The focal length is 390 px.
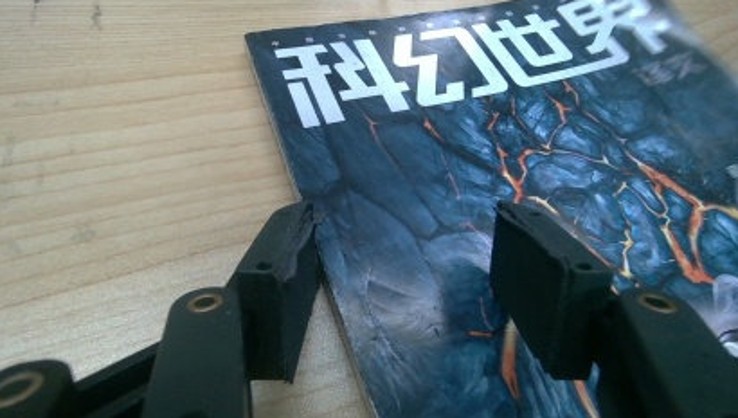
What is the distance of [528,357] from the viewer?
9.8 cm

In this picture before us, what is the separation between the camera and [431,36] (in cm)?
16.4

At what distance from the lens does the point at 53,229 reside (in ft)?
0.35

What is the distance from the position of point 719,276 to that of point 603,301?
83 mm

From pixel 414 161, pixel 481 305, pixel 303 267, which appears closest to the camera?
pixel 303 267

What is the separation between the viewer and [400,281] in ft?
0.35

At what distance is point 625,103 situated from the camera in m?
0.15

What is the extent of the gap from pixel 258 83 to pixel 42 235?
0.273ft

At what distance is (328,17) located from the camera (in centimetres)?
17.7

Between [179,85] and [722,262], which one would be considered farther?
[179,85]

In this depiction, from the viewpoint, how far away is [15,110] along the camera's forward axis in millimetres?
126

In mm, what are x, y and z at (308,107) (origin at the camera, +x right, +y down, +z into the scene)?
(-21, -35, 134)

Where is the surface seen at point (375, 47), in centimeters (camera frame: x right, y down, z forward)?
(0.2, -6.4, 15.6)

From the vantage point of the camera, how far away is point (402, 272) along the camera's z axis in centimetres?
10.7

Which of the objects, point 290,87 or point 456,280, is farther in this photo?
point 290,87

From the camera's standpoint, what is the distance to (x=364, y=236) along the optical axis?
0.365ft

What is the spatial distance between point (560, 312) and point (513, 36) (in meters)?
0.14

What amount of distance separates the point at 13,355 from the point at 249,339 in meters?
0.07

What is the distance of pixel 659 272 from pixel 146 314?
0.477 feet

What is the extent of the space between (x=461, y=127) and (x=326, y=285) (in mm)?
74

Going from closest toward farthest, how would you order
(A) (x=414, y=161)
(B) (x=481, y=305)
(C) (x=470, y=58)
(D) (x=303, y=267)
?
(D) (x=303, y=267)
(B) (x=481, y=305)
(A) (x=414, y=161)
(C) (x=470, y=58)

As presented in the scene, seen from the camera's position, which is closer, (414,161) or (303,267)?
(303,267)

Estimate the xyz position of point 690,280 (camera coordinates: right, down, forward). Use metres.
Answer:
(0.096, 0.021, 0.116)
